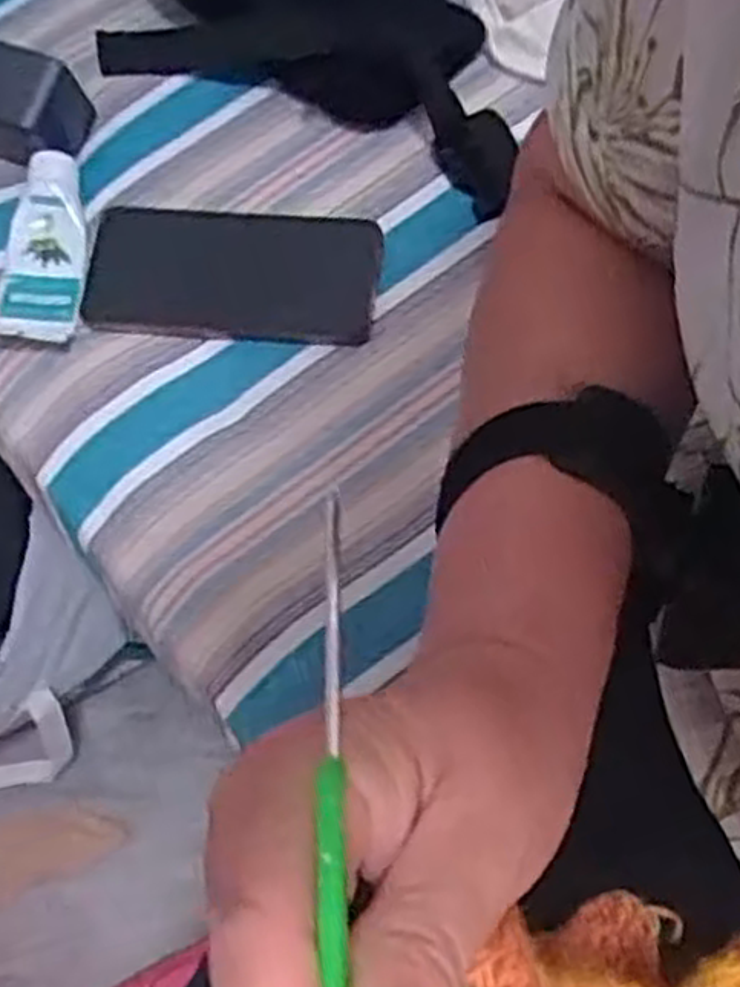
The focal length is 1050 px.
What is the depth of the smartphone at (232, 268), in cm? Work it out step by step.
Edges: (88, 268), (379, 285)
Real size across the view: about 16.7 cm
Size in pixels = sqrt((379 - 88)^2 + (285 - 268)^2) = 291 px
Distance from the camera = focal length * real size / size in pixels = 1050 * 16.7 / 291 = 60.3 cm
